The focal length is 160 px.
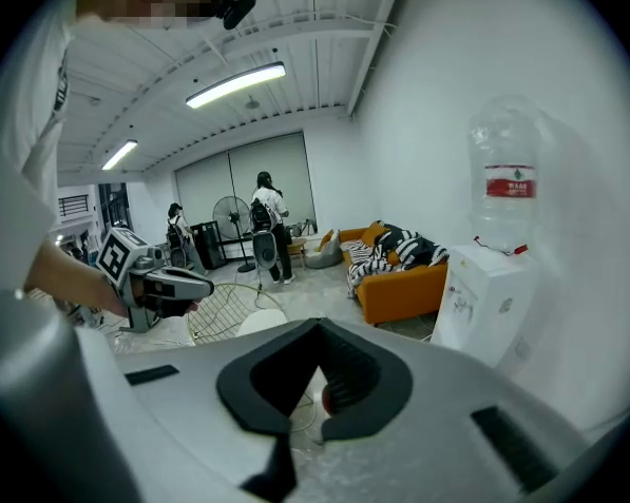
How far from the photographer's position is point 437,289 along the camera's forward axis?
40.34 inches

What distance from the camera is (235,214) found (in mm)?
2730

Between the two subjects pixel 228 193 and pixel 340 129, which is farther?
pixel 228 193

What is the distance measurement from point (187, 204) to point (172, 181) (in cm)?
73.2

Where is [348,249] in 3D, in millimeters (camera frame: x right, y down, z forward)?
(467, -27, 2181)

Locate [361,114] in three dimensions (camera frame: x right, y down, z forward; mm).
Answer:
(793, -2327, 2119)

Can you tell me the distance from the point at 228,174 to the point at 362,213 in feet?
10.069

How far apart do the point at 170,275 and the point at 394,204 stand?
2.115m

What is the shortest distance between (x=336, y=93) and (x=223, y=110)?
1.918 m

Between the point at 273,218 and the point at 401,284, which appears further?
the point at 273,218

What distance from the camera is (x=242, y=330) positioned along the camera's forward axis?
85.6cm

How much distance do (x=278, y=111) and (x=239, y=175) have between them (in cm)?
159.0

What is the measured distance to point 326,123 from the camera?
8.348 feet

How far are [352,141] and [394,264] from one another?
2547 mm

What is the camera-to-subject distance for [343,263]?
8.844 feet

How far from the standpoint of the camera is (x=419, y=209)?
1.288 meters

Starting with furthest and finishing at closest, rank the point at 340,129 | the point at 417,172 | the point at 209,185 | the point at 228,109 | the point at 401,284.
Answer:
the point at 209,185 → the point at 340,129 → the point at 228,109 → the point at 417,172 → the point at 401,284

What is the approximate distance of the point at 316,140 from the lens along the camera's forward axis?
2667mm

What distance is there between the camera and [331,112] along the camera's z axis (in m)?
2.425

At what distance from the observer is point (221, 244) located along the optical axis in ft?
11.418

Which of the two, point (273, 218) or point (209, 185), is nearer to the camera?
point (273, 218)

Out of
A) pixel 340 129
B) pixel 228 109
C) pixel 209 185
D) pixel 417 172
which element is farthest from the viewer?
pixel 209 185

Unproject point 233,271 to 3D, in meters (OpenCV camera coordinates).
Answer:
(-1.649, 0.422, 3.053)
